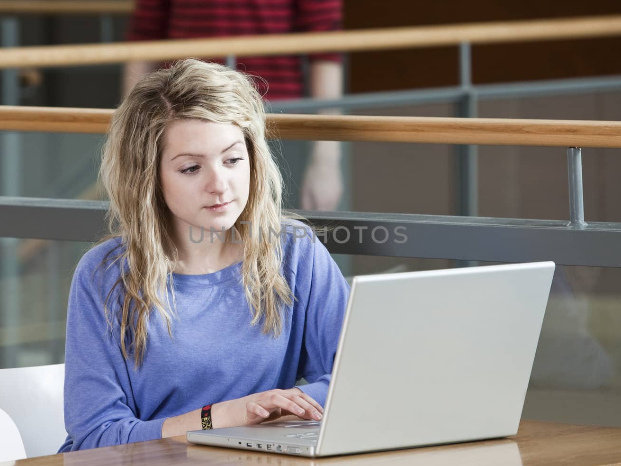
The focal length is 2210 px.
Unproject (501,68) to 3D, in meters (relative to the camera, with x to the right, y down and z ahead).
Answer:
(1.26, -1.08, 14.60)

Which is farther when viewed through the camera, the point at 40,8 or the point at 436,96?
the point at 40,8

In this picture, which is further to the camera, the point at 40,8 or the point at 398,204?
the point at 40,8

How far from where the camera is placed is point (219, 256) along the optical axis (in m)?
3.85

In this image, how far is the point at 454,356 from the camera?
2.94m

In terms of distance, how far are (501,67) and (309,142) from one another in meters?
8.39

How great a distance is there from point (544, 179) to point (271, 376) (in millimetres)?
5822

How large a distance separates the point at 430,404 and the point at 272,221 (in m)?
0.98

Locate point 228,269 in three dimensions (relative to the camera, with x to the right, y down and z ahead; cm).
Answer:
(-14, 6, 380)

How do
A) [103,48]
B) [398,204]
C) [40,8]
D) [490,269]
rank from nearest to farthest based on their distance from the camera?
[490,269] < [103,48] < [398,204] < [40,8]

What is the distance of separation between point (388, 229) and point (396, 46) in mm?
4492

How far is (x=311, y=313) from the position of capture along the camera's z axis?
388cm

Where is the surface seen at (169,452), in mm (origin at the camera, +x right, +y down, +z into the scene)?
(-196, 306, 3071)

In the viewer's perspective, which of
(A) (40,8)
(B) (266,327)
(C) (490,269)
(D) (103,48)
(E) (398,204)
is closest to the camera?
(C) (490,269)

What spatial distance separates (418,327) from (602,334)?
4.43 ft

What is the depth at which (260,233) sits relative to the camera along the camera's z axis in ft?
12.6

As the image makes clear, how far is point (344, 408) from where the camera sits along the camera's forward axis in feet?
9.50

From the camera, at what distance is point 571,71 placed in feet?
46.4

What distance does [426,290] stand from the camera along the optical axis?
2837mm

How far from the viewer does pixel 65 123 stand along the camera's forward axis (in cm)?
467

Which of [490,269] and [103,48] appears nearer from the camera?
[490,269]

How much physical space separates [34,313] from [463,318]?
9.86 ft

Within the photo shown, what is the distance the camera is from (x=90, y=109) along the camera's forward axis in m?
4.56
